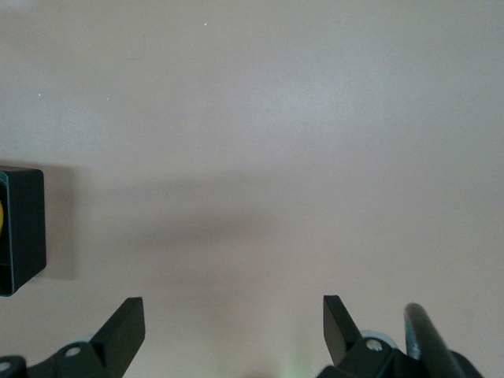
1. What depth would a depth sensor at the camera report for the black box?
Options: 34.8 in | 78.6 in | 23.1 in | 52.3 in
23.1 in
